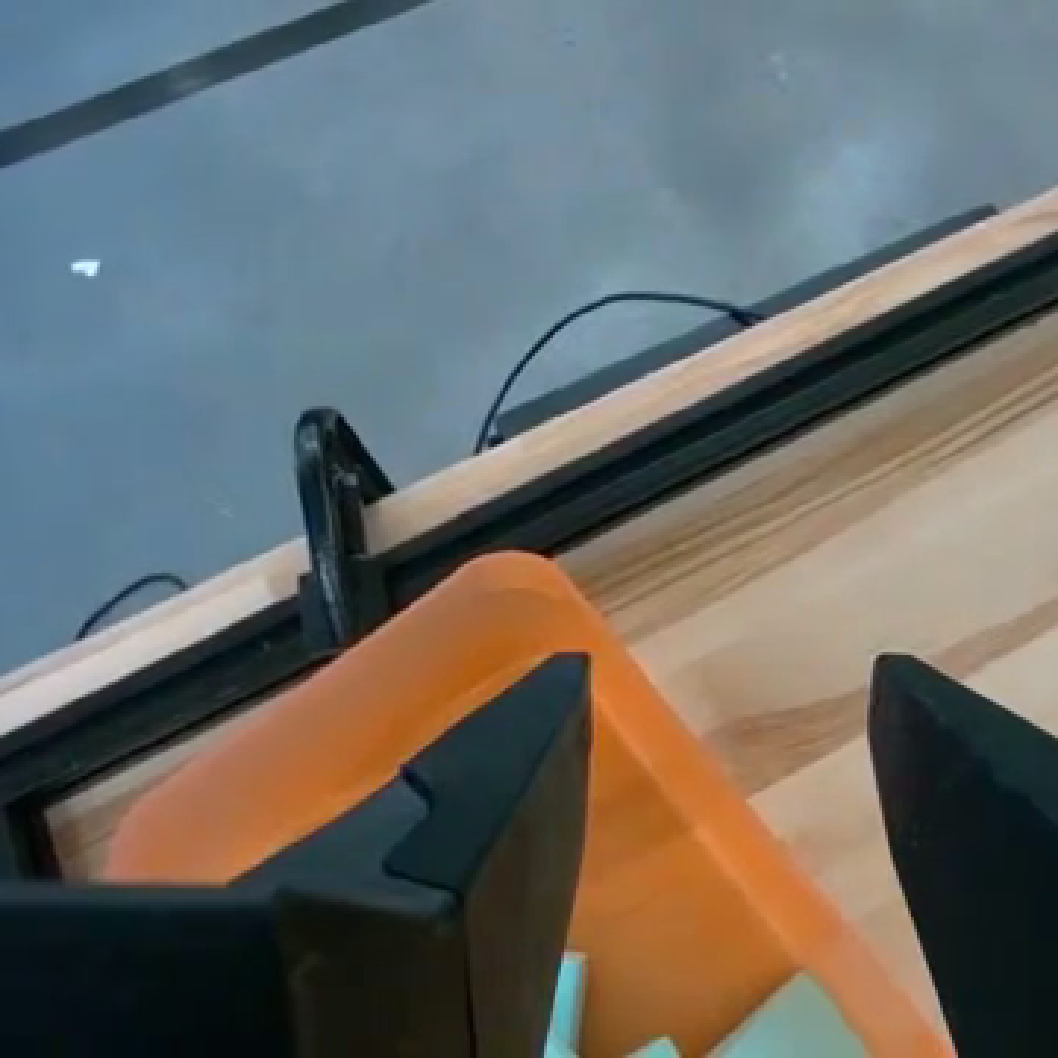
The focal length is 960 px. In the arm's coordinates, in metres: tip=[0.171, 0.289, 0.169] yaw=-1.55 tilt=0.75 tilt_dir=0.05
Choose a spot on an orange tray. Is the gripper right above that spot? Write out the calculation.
Orange tray: at (706, 921)
Going straight down, the gripper lands at: (714, 846)
Gap right in the image ≈ -0.002 m
Gap up in the image ≈ -0.020 m
Image right, in the arm's axes = (cos(yaw), sin(yaw)) = (cos(-1.55), sin(-1.55)) = (0.021, -1.000)
Image up, in the arm's axes = (-sin(yaw), cos(yaw)) = (1.000, 0.021)
Move = gap right × image right + gap up × image up = -0.002 × (0.021, -1.000) + (-0.020) × (1.000, 0.021) = (-0.020, 0.002) m
New position = tip + move = (0.171, 0.289) + (-0.020, 0.002) = (0.151, 0.291) m
Length of the move = √((-0.020)² + 0.002²) = 0.02010 m
Lined up (within 0.02 m)? 0.02010 ≥ 0.02, so no
